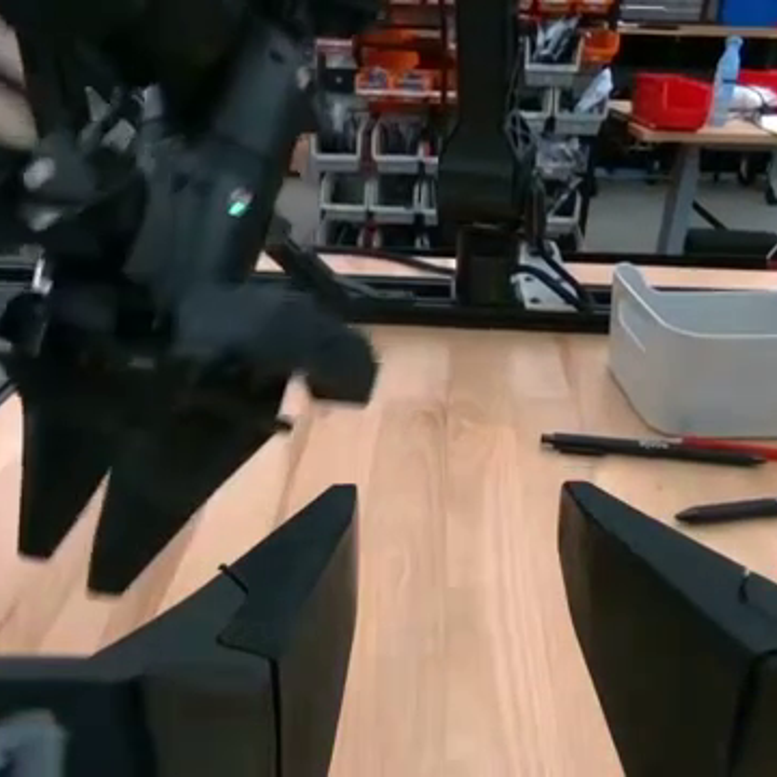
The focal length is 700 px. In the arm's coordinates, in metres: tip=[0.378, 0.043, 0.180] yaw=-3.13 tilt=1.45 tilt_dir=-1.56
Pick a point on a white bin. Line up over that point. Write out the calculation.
White bin: pixel (739, 363)
Spot straight below the gripper: below the picture
Offset right in the picture ≈ 0.212 m
Offset up in the picture ≈ 0.313 m
Picture right, in the arm's axes = (cos(yaw), sin(yaw)) = (cos(-3.13), sin(-3.13)) = (-1.000, -0.012)
Picture up, in the arm's axes = (-sin(yaw), cos(yaw)) = (0.012, -1.000)
Move = offset right · picture right + offset up · picture up = 0.212 · (-1.000, -0.012) + 0.313 · (0.012, -1.000) = (-0.208, -0.316) m
New position = tip + move = (0.378, 0.043) + (-0.208, -0.316) = (0.170, -0.273) m
Distance to move = √((-0.208)² + (-0.316)²) = 0.378 m
Already lined up (within 0.02 m)? 0.378 ≥ 0.02, so no
